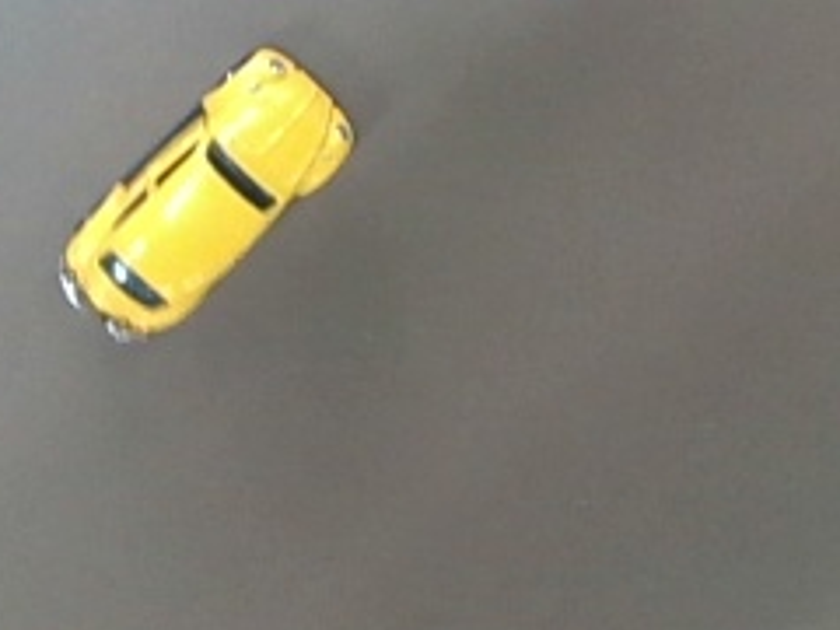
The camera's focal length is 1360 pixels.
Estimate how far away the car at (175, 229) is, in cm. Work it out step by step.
True span ≈ 10.9 cm
Endpoints: (92, 313), (320, 85)
Span in the image = sqrt((320 - 92)^2 + (313 - 85)^2) = 322 px
Depth = focal length * true span / span in the image = 1360 * 10.9 / 322 = 46.0 cm
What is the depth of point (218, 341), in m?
0.48
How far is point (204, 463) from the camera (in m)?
0.49
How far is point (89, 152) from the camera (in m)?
0.46
